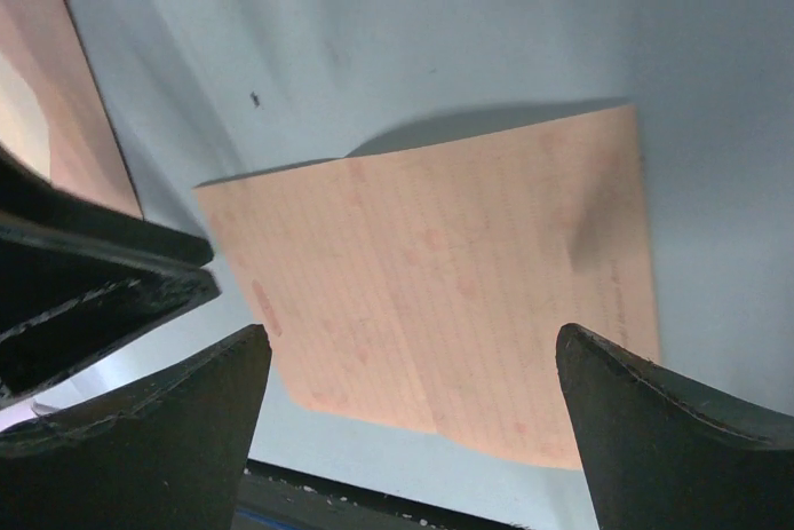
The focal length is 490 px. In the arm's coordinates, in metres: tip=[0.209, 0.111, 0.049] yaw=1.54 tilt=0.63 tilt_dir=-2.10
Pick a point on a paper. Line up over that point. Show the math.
Paper: at (420, 258)
Where the gripper would land: (474, 267)
Offset right in the image ≈ -0.023 m
Offset up in the image ≈ -0.003 m
Image right, in the arm's axes = (cos(yaw), sin(yaw)) = (cos(1.54), sin(1.54)) = (0.031, 1.000)
Image up, in the arm's axes = (-sin(yaw), cos(yaw)) = (-1.000, 0.031)
Move = offset right · image right + offset up · image up = -0.023 · (0.031, 1.000) + (-0.003) · (-1.000, 0.031) = (0.002, -0.023) m
Target = tip + move = (0.209, 0.111) + (0.002, -0.023) = (0.211, 0.088) m
Length of the move = √(0.002² + (-0.023)²) = 0.023 m
Lined up before moving (within 0.02 m)? 0.023 ≥ 0.02, so no
